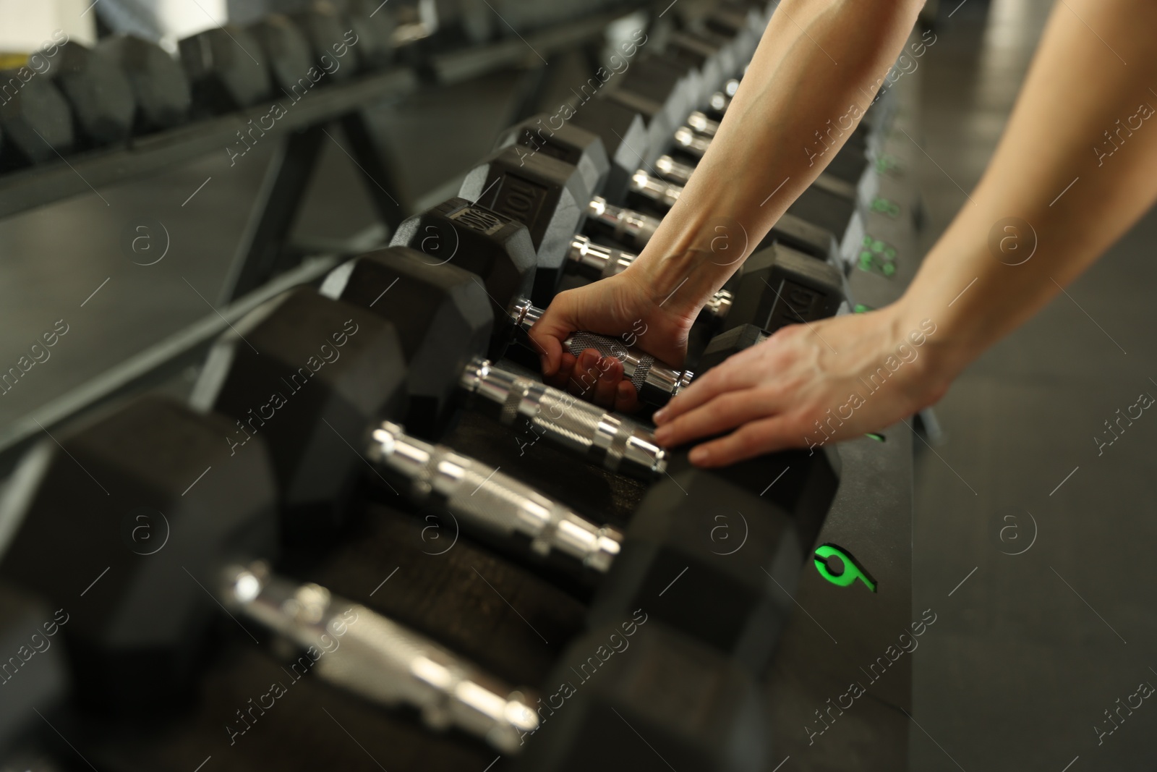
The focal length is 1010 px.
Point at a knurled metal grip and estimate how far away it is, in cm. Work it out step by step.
Location: (381, 656)
Edges: (221, 575), (531, 731)
Apparent size = √((531 - 221)² + (731 - 575)²) = 347 px
Real size ≈ 12.0 cm
Depth = focal length · real size / apparent size = 1010 · 12.0 / 347 = 34.9 cm
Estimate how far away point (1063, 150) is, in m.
0.366
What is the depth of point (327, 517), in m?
0.395
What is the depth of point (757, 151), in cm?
51.8
